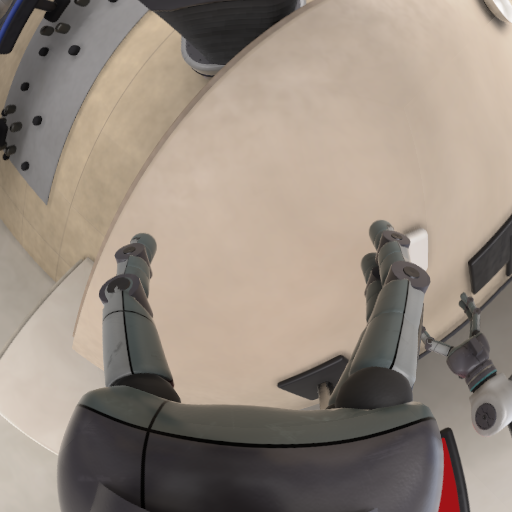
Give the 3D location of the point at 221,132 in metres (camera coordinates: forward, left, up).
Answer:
(0.293, 0.052, 0.187)

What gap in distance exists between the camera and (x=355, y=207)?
0.34m

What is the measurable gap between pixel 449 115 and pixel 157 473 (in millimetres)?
514

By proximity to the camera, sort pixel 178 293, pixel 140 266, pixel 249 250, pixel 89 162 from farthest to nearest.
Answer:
pixel 89 162 → pixel 178 293 → pixel 249 250 → pixel 140 266

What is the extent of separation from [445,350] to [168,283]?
57.5 cm

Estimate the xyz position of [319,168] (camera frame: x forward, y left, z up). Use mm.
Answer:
(315, -100, 138)

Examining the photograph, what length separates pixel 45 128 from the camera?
801 millimetres

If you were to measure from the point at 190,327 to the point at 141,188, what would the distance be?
35.9cm

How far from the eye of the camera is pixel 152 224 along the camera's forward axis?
37.9 cm

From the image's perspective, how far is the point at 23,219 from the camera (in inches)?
46.56

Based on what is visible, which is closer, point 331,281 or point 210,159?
point 210,159

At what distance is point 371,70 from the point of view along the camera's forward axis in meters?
0.22

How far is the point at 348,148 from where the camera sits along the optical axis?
0.29m

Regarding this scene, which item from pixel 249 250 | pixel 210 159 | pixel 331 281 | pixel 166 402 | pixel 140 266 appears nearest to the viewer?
pixel 166 402

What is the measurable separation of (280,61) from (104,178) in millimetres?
1258

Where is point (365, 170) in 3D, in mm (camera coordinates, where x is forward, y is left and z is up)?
(309, -180, 140)

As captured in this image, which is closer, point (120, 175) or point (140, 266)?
point (140, 266)

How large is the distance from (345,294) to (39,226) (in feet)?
7.34

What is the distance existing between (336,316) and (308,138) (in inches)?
15.36

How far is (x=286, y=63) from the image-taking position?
230mm

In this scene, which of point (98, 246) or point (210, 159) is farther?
point (98, 246)

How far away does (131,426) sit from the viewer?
0.082ft

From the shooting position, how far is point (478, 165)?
0.857 feet
